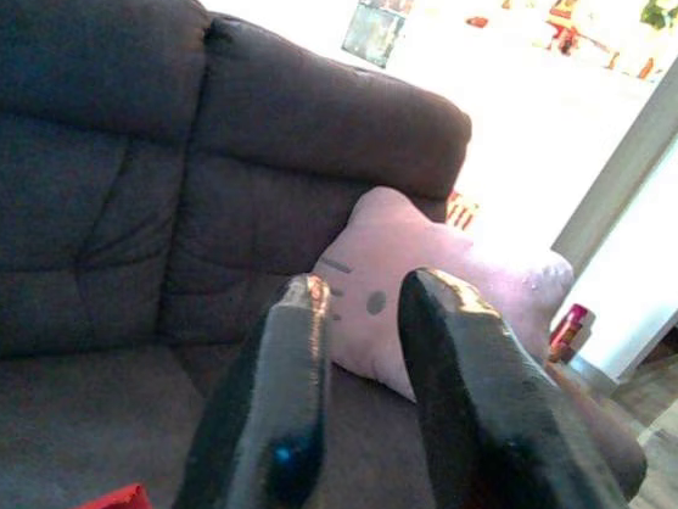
Question: camera to the point at (x=416, y=357) distance pls
Tell me briefly.
Answer: That's 8.7 cm.

Question: camera to the point at (x=124, y=301) distance pls
Tell me briefly.
Answer: 70.2 cm.

Question: Say the depth of the point at (x=73, y=402). Tell me briefly.
Answer: It's 57.8 cm away.

Question: What's the front-to-back distance from the point at (x=118, y=150) to the point at (x=317, y=96), relative to the camera? Tell me briefly.
Answer: I'd say 15.4 cm.

Question: Give me the difference in range between the point at (x=448, y=123) and the point at (x=259, y=96), the first being farther. Tell me briefly.
Answer: The gap is 26.5 cm.

Question: Can you estimate how far the point at (x=259, y=96) is from the point at (x=448, y=123)? Tell me briefly.
Answer: Somewhere around 44.4 cm.

